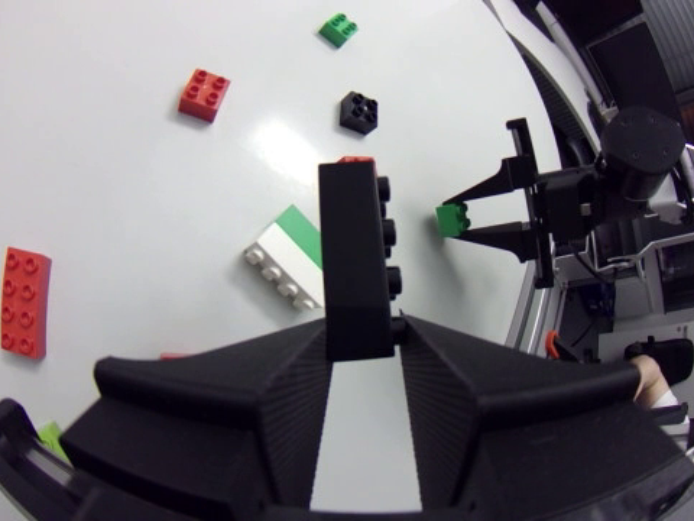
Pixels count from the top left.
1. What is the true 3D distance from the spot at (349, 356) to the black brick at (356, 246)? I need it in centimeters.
4
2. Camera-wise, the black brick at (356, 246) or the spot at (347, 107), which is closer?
black brick at (356, 246)
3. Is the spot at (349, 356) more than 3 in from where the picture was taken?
Yes
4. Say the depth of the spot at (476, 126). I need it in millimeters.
427
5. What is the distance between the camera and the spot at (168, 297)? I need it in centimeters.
19
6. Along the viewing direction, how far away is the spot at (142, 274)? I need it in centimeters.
19
